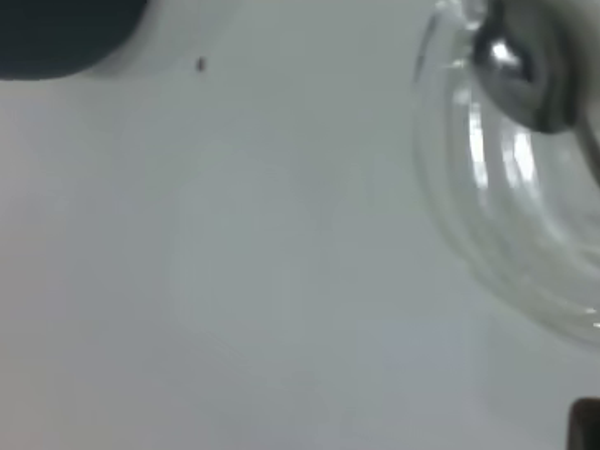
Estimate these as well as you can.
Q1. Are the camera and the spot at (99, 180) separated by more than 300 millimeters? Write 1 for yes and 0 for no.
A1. 1

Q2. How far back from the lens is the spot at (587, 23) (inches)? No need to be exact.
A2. about 8 inches

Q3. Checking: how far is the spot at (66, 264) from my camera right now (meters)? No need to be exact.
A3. about 0.39 meters

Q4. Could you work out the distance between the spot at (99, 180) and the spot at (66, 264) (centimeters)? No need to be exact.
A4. about 4 centimeters

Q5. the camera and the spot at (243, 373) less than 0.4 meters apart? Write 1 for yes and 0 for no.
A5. 1

